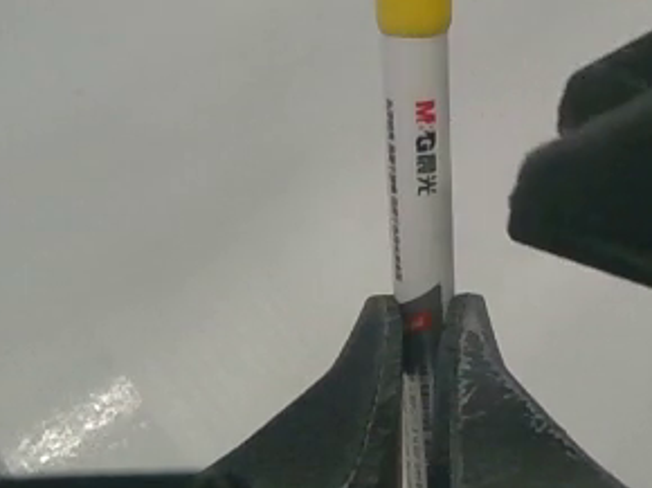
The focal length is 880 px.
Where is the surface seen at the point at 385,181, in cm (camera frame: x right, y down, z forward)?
(2.5, -2.6, 36.8)

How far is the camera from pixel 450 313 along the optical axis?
131mm

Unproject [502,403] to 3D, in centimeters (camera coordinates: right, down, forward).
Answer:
(2.0, 1.8, 9.7)

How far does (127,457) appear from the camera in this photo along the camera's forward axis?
309 millimetres

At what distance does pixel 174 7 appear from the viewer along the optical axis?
399mm

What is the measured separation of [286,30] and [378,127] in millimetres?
64

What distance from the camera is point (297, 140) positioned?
14.69 inches

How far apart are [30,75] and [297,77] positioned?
0.353 feet

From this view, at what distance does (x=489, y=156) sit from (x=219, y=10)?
13.8cm

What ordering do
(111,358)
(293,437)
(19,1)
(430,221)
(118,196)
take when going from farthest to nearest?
(19,1), (118,196), (111,358), (430,221), (293,437)

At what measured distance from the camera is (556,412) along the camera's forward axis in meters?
0.328

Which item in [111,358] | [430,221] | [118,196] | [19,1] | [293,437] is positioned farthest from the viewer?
[19,1]

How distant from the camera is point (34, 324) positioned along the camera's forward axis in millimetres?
327

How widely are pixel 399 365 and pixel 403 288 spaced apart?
30 mm

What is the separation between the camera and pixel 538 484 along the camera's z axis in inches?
2.95

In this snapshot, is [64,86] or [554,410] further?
[64,86]

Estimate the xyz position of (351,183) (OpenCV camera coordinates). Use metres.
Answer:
(0.011, -0.025, 0.366)

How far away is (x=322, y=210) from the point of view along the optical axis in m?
0.358

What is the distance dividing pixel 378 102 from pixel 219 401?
0.147 metres

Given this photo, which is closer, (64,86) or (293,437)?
(293,437)

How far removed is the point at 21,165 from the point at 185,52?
0.082 metres

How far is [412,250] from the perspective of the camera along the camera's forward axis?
13.8cm

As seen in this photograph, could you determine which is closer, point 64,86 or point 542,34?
point 64,86
